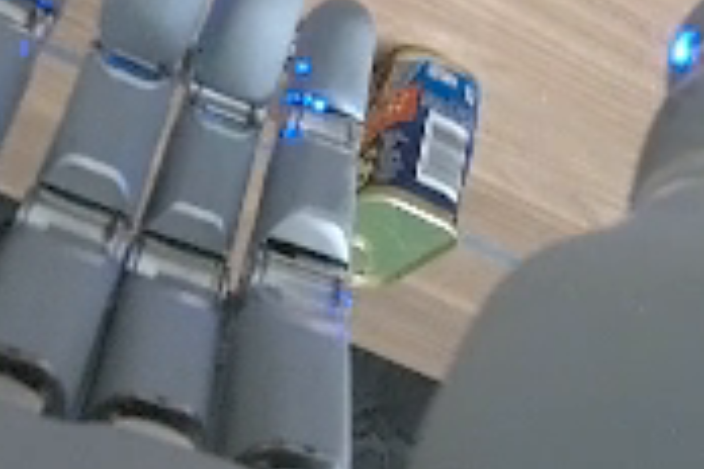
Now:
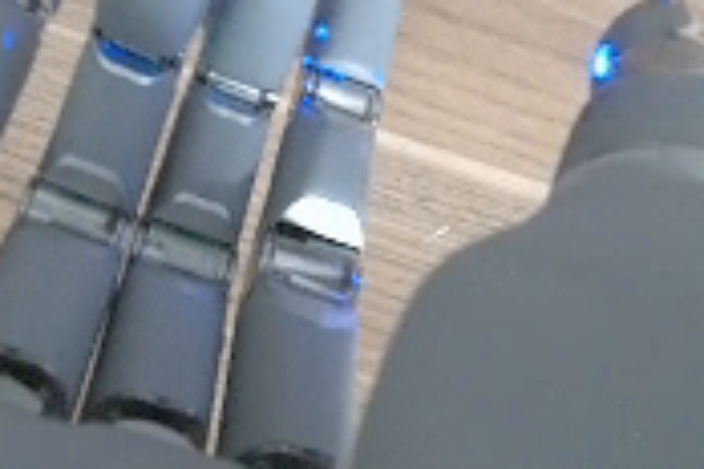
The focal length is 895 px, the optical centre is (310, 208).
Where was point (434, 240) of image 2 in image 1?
out of view
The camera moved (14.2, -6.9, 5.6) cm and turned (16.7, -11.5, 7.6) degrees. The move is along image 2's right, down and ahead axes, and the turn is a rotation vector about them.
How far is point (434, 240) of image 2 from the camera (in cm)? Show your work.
Match in image 1: out of view, so can't triangulate
Depth by eye ≈ 24.0 cm
